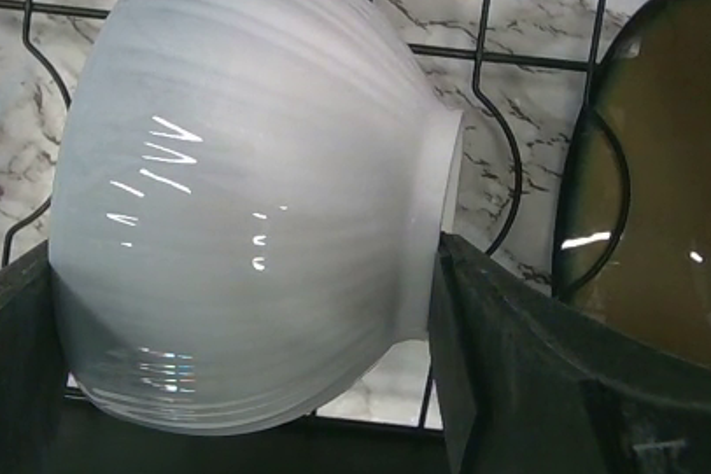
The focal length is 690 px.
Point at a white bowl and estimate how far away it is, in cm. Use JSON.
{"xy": [260, 163], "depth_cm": 11.3}
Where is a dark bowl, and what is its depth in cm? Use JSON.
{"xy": [683, 200], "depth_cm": 19.0}
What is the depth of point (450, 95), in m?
0.237
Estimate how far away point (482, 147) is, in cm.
23.9
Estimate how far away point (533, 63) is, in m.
0.234
